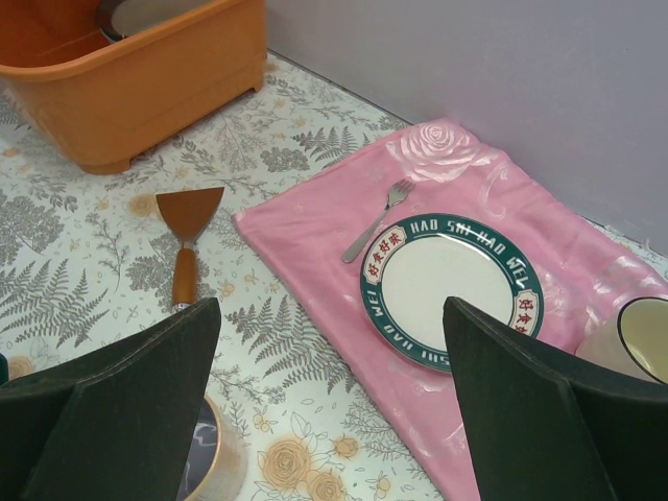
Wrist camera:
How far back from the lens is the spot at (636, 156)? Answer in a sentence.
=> That's 0.475 m.
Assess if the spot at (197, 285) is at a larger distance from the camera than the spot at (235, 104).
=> No.
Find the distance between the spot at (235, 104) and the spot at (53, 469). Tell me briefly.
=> Just about 0.660 m.
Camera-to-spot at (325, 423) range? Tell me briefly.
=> Looks like 0.388 m.
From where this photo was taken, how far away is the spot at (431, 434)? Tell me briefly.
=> 0.375 m from the camera.
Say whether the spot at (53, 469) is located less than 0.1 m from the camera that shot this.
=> Yes.
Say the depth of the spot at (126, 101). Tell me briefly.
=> 0.493 m.
